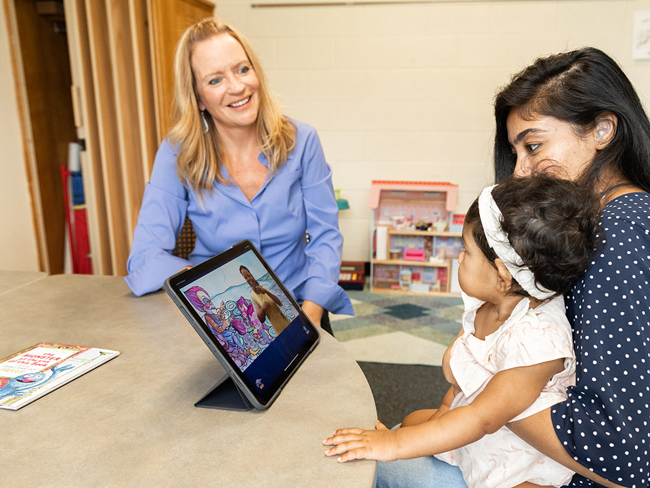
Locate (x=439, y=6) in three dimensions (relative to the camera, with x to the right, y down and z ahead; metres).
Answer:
(0.78, -1.61, 3.50)

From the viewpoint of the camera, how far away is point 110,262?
3232mm

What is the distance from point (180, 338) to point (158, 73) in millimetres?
2232

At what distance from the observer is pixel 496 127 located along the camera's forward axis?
3.72 ft

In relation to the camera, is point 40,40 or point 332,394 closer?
point 332,394

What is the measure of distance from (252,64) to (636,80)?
290cm

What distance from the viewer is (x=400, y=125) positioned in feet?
12.3

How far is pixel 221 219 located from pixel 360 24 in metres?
2.55

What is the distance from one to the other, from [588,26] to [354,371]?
3.37 meters

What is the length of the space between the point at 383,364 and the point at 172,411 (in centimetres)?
183

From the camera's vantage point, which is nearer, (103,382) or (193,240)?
(103,382)

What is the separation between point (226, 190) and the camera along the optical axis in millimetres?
1595

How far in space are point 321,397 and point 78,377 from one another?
17.8 inches

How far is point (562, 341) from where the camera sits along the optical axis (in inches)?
30.9

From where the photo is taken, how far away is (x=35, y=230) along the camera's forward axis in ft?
10.9

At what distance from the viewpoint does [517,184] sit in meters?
0.84

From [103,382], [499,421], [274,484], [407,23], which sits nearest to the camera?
[274,484]

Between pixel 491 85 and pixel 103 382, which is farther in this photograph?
pixel 491 85

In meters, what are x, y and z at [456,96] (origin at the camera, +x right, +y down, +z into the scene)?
(0.93, -1.04, 3.63)

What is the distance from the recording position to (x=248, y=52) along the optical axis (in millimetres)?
1675

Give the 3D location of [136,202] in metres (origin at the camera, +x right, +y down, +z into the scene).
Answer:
(-1.13, -0.25, 3.14)

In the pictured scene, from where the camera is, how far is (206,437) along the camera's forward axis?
2.51ft

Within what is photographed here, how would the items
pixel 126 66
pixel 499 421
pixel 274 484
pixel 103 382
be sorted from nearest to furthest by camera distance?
1. pixel 274 484
2. pixel 499 421
3. pixel 103 382
4. pixel 126 66
